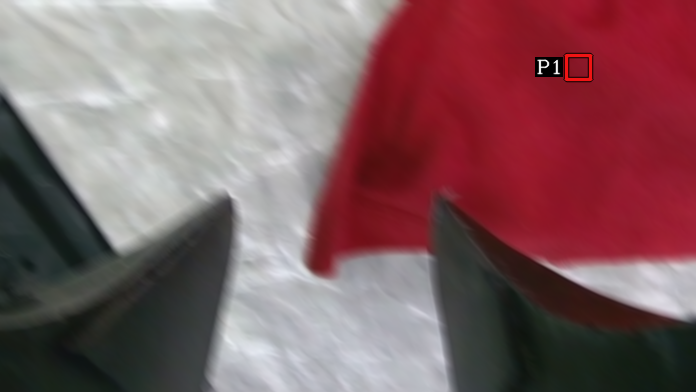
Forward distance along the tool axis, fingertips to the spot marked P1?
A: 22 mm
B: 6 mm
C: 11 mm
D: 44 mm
D: 44 mm
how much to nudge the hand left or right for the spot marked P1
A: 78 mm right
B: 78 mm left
A: 78 mm right
